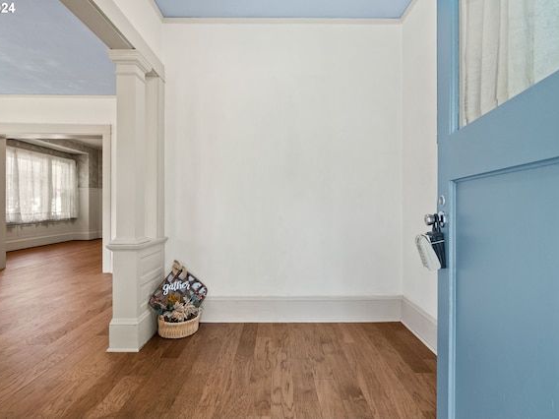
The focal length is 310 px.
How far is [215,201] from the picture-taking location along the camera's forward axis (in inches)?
96.3

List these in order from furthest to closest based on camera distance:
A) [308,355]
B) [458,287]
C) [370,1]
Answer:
[370,1]
[308,355]
[458,287]

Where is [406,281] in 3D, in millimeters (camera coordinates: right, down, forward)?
(975, 554, 2343)

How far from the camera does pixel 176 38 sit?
2.45 metres

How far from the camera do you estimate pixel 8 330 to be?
2.29 metres

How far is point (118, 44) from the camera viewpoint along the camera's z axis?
1901 millimetres

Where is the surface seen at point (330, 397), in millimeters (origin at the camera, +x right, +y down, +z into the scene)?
(240, 891, 1454)

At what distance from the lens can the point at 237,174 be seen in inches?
96.1

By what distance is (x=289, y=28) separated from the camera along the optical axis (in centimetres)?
244

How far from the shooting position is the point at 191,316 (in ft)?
7.27

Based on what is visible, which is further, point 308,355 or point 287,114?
point 287,114

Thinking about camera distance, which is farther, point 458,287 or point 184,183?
point 184,183

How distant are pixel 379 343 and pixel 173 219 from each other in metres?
1.75

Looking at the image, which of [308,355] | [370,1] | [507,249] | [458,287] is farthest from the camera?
[370,1]

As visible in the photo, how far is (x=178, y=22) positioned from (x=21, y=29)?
1441mm

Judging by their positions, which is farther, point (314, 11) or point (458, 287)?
point (314, 11)

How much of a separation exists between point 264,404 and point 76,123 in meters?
4.53

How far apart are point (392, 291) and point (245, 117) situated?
1.80 m

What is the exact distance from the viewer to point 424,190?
81.1 inches

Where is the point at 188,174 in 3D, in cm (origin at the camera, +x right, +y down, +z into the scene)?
(-71, -27, 244)

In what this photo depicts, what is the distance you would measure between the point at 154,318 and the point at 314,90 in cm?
209

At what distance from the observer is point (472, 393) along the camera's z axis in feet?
2.78

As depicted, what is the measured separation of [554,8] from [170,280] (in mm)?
2389
